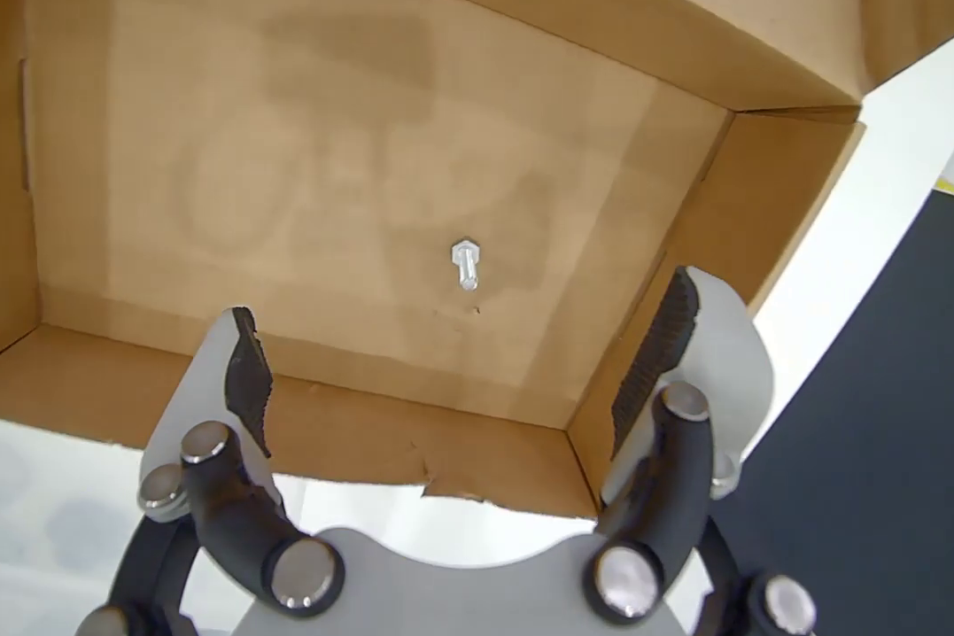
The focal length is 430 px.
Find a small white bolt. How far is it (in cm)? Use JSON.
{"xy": [465, 254], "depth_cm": 21.1}
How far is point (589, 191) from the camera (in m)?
0.208
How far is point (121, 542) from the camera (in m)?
0.290
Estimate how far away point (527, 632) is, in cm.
5.2
